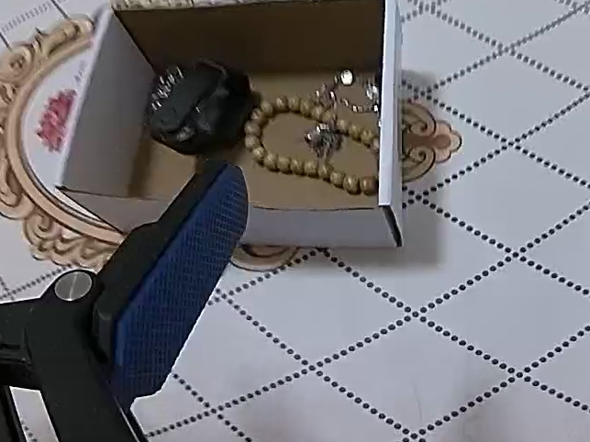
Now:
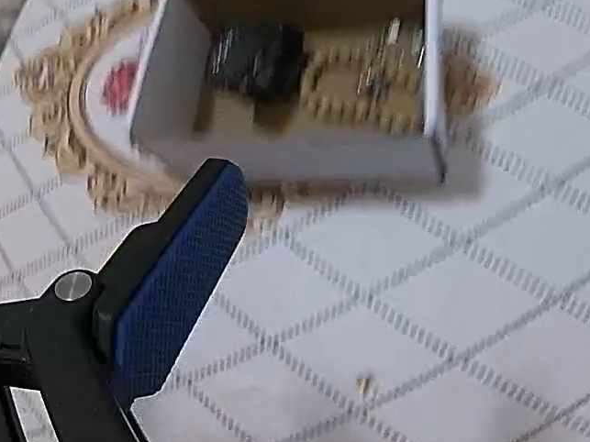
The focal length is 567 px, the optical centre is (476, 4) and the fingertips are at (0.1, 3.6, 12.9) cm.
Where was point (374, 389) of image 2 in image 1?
out of view
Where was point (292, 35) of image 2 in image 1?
[236, 78]
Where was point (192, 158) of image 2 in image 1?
[128, 212]
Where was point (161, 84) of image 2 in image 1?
[97, 122]
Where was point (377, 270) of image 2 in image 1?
[329, 339]
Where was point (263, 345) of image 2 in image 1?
[210, 413]
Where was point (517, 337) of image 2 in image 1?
[480, 409]
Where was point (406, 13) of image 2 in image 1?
[360, 59]
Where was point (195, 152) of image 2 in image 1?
[131, 204]
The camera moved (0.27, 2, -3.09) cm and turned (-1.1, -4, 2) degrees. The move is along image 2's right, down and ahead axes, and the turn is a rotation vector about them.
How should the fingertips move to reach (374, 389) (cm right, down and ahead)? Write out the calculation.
Match in image 1: out of view, so can't triangulate
Estimated depth ≈ 24.0 cm
Right of the camera ≈ -5.3 cm
Down from the camera ≈ 19.9 cm
Offset = (right, down, depth) - fingertips = (-5.3, 19.9, 24.0) - (0.1, 3.6, 12.9) = (-5.4, 16.3, 11.1) cm
Between the fingers? no
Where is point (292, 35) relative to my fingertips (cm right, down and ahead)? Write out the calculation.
Match in image 1: (236, 78)
Lens distortion: too large to triangulate
Estimated depth ≈ 34.7 cm
Right of the camera ≈ -11.7 cm
Down from the camera ≈ 2.0 cm
Offset = (right, down, depth) - fingertips = (-11.7, 2.0, 34.7) - (0.1, 3.6, 12.9) = (-11.8, -1.6, 21.8) cm
Between the fingers? no
